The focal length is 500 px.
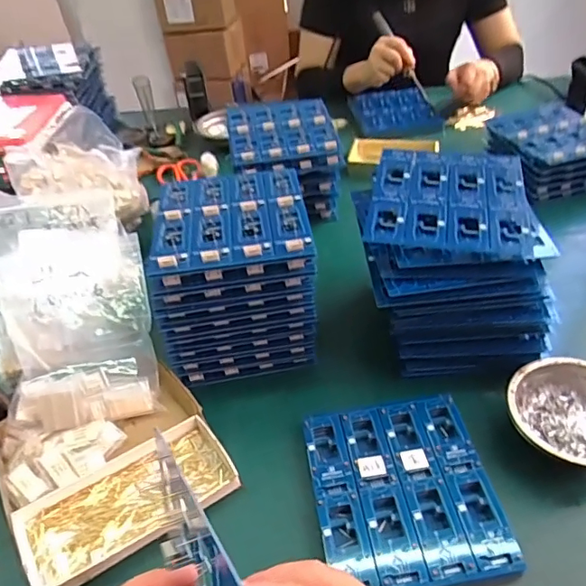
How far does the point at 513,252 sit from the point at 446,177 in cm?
13.5

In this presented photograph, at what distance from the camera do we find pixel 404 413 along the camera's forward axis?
0.51 meters

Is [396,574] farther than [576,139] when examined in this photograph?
No

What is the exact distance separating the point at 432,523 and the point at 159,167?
0.79 m

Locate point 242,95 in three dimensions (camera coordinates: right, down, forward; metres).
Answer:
(-0.188, -0.755, 2.094)

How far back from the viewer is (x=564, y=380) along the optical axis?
49.4 centimetres

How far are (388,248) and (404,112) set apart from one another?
2.098ft

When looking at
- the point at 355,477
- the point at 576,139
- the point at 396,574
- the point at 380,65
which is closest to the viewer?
the point at 396,574

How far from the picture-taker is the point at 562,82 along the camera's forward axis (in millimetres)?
1101

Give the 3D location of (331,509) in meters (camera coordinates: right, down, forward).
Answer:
(0.036, 0.197, 0.432)

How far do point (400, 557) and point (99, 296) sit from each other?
43.7cm

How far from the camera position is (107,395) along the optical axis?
537 mm

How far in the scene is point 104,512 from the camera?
0.46 meters

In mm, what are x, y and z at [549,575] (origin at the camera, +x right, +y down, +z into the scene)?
(217, 238, 384)

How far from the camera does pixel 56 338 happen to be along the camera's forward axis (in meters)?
0.59

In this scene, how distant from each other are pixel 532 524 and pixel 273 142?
0.61 m

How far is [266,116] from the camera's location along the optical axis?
847 mm

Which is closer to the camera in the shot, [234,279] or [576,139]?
[234,279]

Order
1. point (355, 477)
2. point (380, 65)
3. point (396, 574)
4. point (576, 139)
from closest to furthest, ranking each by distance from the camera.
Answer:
point (396, 574), point (355, 477), point (576, 139), point (380, 65)

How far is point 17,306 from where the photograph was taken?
1.936ft

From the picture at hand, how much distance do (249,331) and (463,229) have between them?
0.25 metres

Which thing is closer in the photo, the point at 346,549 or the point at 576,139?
the point at 346,549

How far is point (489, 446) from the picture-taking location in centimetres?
47.9
